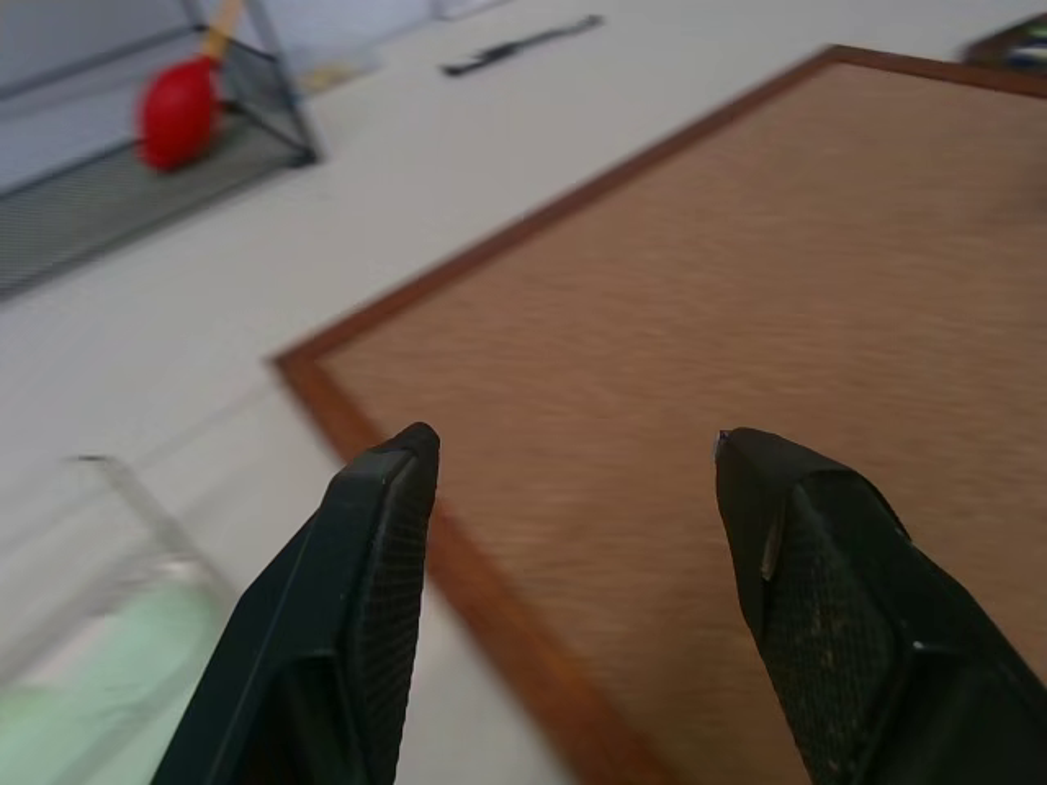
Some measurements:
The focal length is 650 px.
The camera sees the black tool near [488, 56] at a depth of 22.3 inches.
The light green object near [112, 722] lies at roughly 7.4 inches from the camera.
